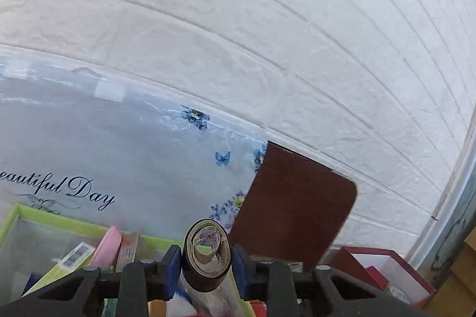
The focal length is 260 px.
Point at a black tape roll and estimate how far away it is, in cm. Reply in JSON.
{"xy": [205, 270], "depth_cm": 13.5}
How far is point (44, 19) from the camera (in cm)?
18.8
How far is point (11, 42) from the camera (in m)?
0.186
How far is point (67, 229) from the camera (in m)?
0.269
